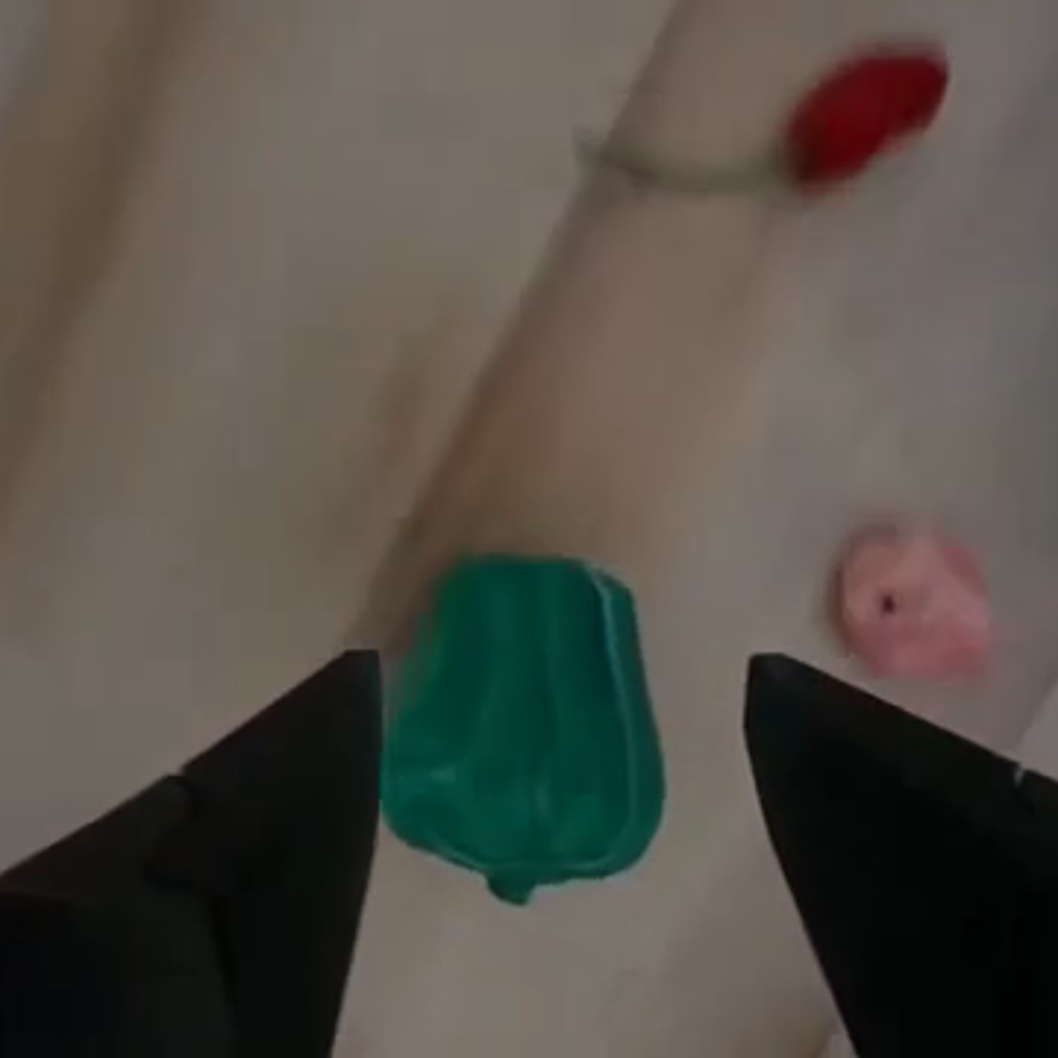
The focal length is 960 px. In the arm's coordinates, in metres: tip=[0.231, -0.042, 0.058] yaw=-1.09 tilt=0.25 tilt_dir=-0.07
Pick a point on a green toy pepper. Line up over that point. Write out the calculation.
Green toy pepper: at (530, 721)
Going straight down, the gripper lands at: (498, 611)
Gap right in the picture: about 0.004 m
Gap up in the picture: about -0.016 m
Picture right, in the arm's axes = (cos(yaw), sin(yaw)) = (cos(-1.09), sin(-1.09)) = (0.462, -0.887)
Picture up, in the arm's axes = (-sin(yaw), cos(yaw)) = (0.887, 0.462)
Move = gap right * picture right + gap up * picture up = 0.004 * (0.462, -0.887) + (-0.016) * (0.887, 0.462) = (-0.012, -0.011) m
Target = tip + move = (0.231, -0.042) + (-0.012, -0.011) = (0.219, -0.053) m
Distance to move = sqrt((-0.012)^2 + (-0.011)^2) = 0.016 m
Lined up already (within 0.02 m)? 0.016 < 0.02, so yes
